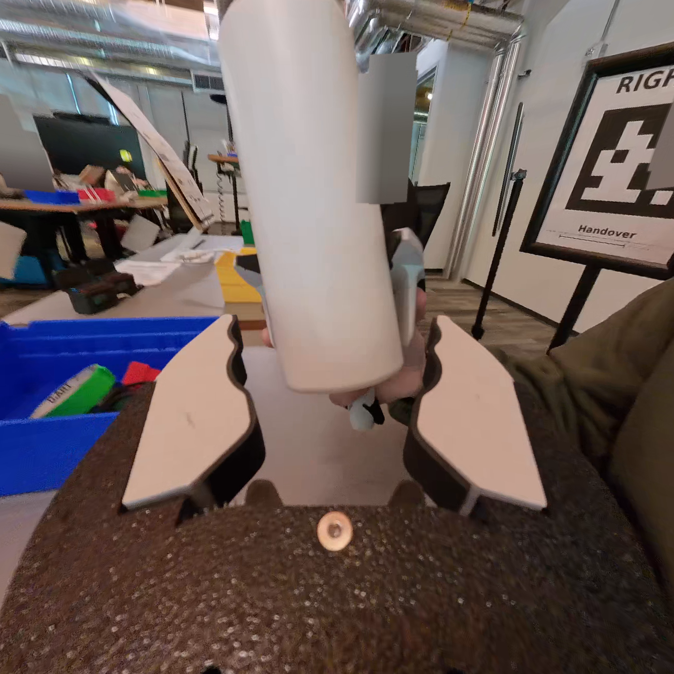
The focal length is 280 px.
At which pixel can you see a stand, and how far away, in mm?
[612,163], 480 mm

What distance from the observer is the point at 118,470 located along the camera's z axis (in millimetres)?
62

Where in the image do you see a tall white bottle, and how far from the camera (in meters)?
(309, 182), 0.122 meters

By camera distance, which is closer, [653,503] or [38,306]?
[653,503]

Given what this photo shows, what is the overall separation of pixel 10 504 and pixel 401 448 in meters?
0.41

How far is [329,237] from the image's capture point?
126 millimetres

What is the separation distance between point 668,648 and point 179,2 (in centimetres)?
659.1

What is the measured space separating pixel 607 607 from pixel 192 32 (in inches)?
245.37

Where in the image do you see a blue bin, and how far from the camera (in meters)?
[54, 455], 0.257 meters

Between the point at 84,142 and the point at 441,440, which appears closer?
the point at 441,440

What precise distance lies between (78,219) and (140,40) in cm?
379.4

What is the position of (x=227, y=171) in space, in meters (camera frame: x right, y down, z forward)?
(-1.037, -1.568, 2.673)

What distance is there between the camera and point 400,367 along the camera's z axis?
0.492ft

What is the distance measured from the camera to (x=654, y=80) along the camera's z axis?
0.42m

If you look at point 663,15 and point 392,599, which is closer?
point 392,599

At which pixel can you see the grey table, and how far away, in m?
(329, 459), 0.339 m

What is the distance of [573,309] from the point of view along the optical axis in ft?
1.91

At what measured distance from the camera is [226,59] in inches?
4.94

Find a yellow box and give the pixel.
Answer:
(237,281)

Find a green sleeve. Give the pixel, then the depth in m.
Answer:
[602, 401], 0.307 m

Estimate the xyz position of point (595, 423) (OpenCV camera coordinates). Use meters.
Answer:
(0.285, 0.096, 0.311)

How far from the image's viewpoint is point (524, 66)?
2862 mm

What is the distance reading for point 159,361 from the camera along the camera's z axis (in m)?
0.44
